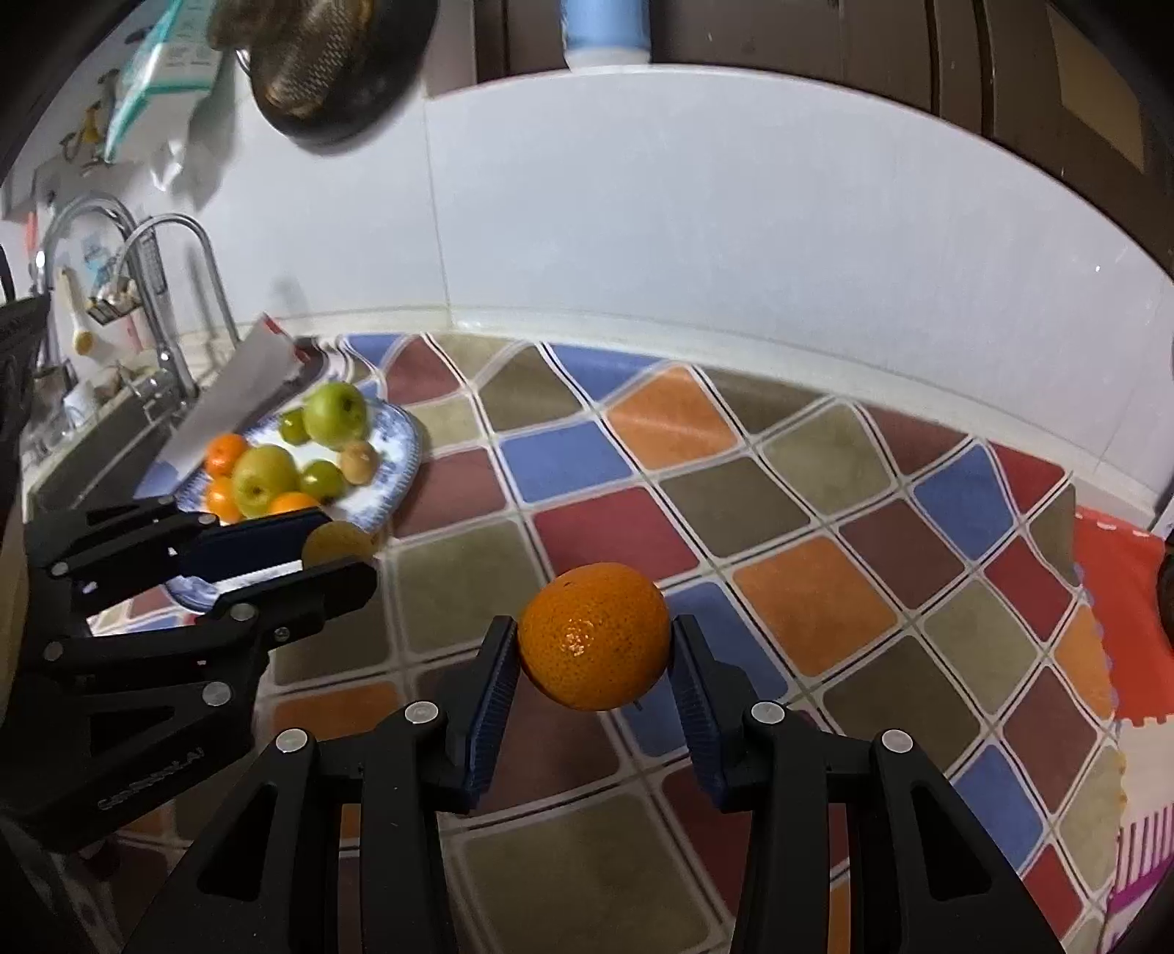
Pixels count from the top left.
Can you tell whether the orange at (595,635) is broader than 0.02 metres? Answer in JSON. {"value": true}
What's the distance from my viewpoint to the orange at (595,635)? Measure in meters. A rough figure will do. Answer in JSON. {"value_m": 0.10}
